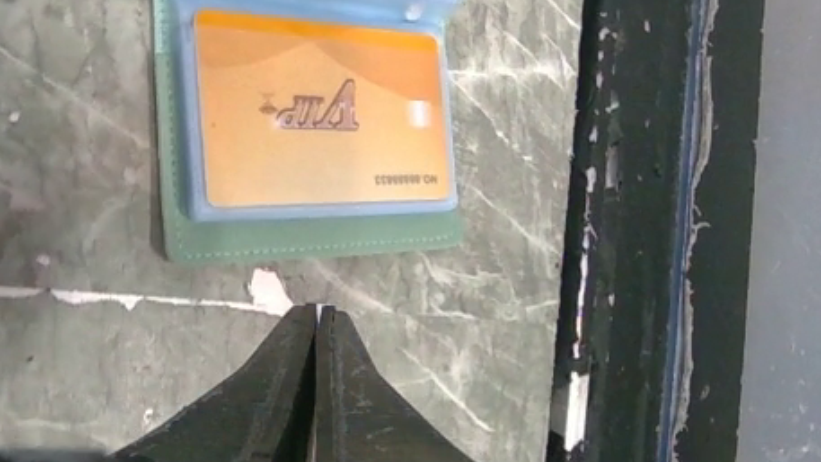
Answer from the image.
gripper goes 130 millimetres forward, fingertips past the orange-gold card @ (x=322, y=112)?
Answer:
yep
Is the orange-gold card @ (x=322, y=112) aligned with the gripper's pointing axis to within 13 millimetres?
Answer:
nope
